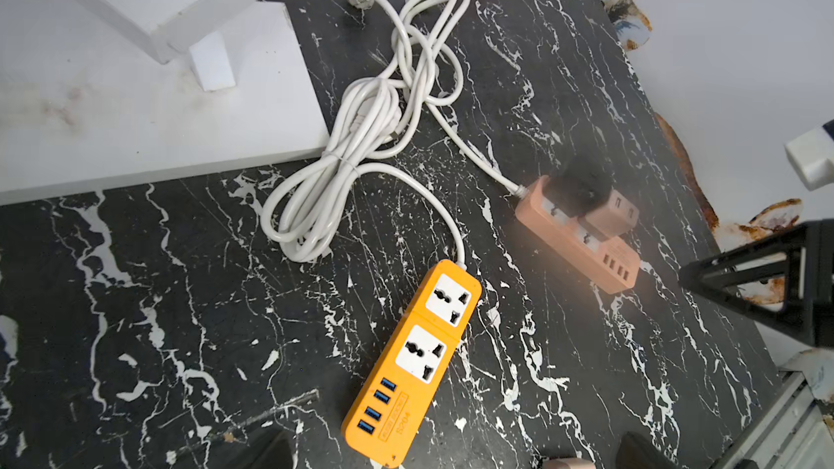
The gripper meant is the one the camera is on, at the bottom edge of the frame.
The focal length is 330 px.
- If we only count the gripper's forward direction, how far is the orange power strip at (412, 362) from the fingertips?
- 140 millimetres.
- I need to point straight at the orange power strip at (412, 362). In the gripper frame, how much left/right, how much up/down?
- Left by 36 millimetres, then down by 96 millimetres.
